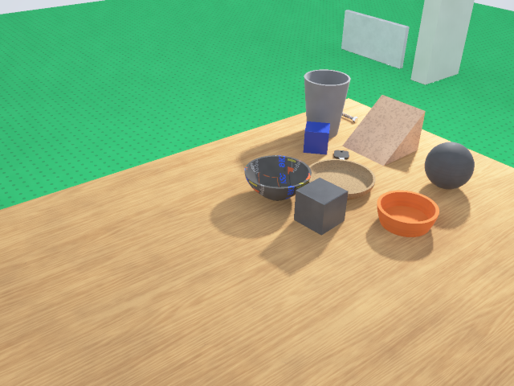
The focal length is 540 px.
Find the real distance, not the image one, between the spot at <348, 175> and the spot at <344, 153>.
7 centimeters

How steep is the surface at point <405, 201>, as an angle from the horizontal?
74 degrees

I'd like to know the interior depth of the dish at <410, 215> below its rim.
2 centimeters

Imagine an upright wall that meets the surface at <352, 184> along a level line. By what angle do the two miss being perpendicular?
0 degrees

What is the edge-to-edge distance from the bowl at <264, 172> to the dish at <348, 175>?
1 centimeter

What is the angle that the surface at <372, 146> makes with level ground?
38 degrees

